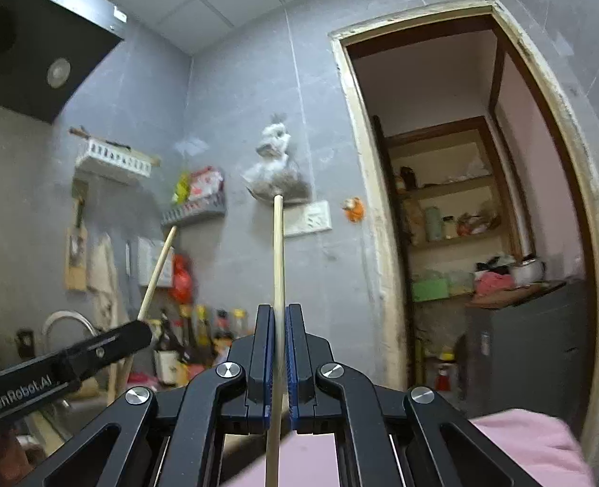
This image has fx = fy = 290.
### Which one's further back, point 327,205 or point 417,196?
point 417,196

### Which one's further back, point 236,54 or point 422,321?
point 422,321

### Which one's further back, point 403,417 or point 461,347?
point 461,347

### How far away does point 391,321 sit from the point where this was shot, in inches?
Close to 30.0 inches.

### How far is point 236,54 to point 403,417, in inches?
58.2 inches

